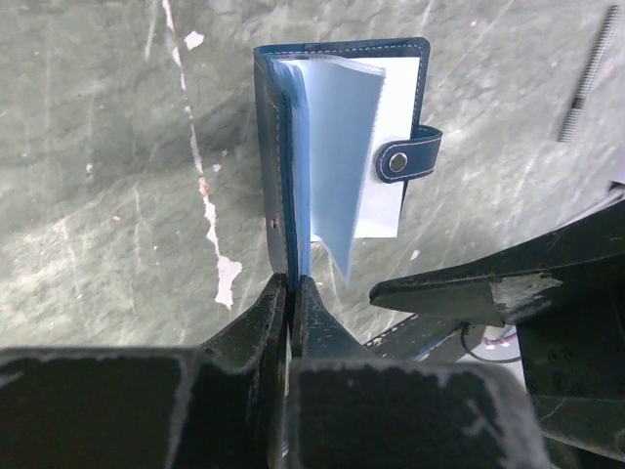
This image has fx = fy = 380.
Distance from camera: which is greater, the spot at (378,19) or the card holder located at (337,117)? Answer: The spot at (378,19)
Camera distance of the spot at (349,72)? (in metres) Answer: 0.140 m
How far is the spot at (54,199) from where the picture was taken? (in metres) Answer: 0.163 m
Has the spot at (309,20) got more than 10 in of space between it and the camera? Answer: No
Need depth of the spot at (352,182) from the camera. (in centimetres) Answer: 15.2 cm
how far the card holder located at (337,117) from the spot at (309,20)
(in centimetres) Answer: 8.2 cm
